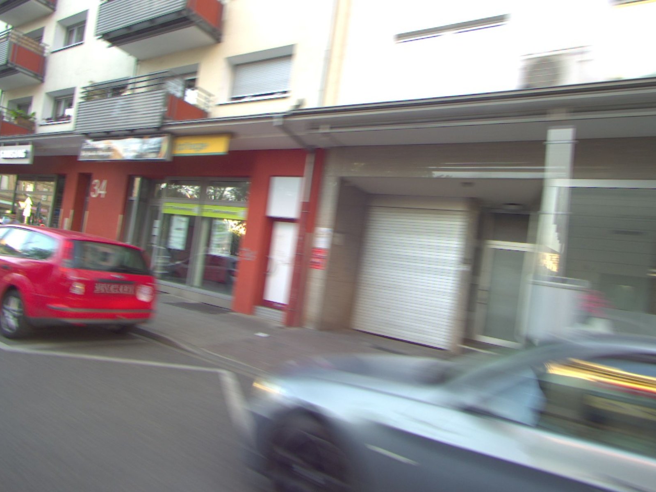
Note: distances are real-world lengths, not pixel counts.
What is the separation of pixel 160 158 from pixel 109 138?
2.71 metres

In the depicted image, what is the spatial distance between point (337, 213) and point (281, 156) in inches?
76.0

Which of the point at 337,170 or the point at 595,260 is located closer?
the point at 337,170

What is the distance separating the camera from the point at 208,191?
10.8 metres

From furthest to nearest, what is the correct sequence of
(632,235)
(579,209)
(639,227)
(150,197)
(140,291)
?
(150,197) > (632,235) > (639,227) > (579,209) > (140,291)

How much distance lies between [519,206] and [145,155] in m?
8.83

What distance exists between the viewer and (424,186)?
8.28 metres

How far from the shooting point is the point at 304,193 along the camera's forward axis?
8961mm

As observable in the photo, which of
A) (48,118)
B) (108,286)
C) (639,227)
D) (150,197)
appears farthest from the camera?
(48,118)

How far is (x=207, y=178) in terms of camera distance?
35.6 ft

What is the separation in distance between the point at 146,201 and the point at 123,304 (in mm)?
7749

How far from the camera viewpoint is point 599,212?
7.85 metres

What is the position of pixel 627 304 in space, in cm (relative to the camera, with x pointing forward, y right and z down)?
(994, 745, 139)

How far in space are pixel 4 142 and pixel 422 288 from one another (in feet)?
50.0

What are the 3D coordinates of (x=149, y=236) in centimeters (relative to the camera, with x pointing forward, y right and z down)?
(1282, -563, -28)

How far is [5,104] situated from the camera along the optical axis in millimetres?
17911

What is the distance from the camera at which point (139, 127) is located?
9960 millimetres

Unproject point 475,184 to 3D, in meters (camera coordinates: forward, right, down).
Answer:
(7.49, 2.73, -1.10)

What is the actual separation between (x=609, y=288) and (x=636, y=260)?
2.88ft

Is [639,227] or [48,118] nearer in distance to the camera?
[639,227]

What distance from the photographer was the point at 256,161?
978 cm

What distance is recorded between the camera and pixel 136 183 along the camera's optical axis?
12.9 metres

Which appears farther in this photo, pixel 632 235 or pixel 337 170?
pixel 632 235
